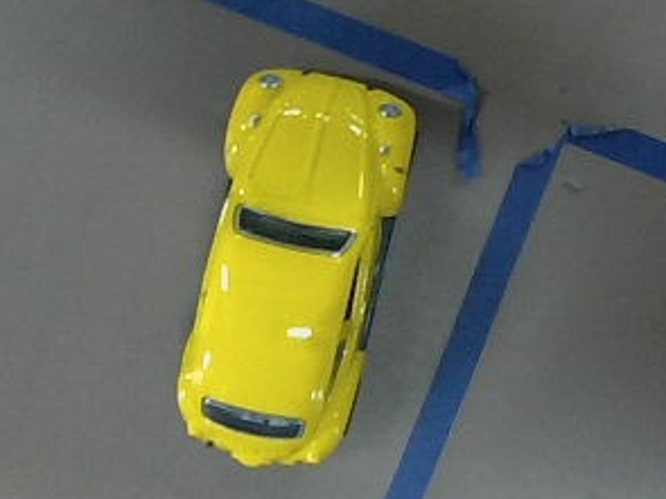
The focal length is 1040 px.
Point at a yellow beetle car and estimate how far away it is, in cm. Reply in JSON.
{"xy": [317, 145], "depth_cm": 23.1}
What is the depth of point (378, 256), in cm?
24.4
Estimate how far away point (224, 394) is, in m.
0.22
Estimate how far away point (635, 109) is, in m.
0.25
